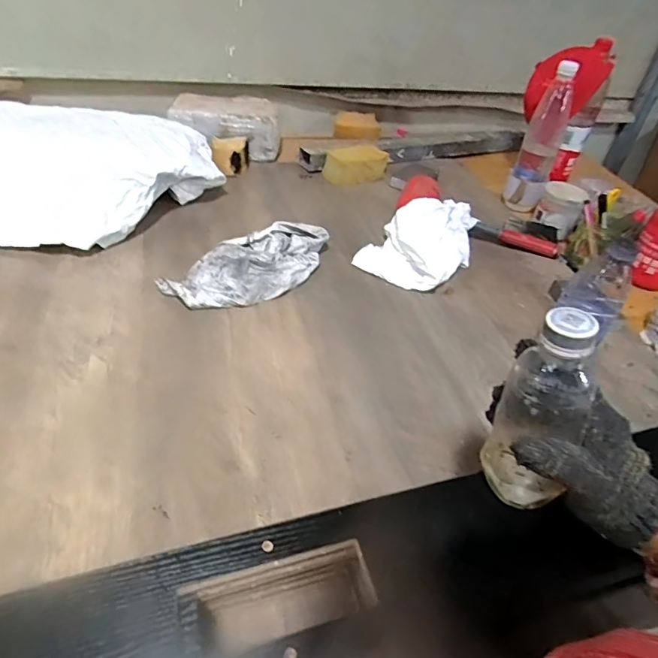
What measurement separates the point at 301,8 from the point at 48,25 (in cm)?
54.6

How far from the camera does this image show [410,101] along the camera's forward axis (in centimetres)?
128.5

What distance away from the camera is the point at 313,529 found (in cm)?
35.2

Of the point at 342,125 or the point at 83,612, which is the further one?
the point at 342,125

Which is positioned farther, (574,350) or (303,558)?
(303,558)

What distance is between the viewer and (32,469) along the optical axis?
1.548ft

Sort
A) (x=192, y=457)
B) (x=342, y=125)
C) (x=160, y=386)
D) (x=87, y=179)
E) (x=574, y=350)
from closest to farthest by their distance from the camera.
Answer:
(x=574, y=350) < (x=192, y=457) < (x=160, y=386) < (x=87, y=179) < (x=342, y=125)

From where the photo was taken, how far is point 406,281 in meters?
0.767

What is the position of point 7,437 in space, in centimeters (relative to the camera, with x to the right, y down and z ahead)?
(-33.5, 11.3, 48.9)

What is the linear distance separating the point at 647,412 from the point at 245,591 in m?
0.585

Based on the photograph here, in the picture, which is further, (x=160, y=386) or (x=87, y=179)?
(x=87, y=179)

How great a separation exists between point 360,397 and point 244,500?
0.631 ft

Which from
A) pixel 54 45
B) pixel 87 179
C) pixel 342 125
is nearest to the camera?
pixel 87 179

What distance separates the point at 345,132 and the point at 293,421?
97.7 centimetres

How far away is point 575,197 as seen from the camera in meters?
0.923

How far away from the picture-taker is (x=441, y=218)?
2.594ft

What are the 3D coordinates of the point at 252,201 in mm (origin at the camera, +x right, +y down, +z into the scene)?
(-151, -252, 930)

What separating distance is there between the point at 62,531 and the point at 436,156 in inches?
43.72

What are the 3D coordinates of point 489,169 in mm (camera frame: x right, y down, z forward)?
(423, -421, 1239)

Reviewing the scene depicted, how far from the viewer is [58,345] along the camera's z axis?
599 millimetres

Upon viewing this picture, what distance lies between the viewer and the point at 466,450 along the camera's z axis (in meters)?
0.552

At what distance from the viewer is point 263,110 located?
1.017m

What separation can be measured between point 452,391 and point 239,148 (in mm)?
670
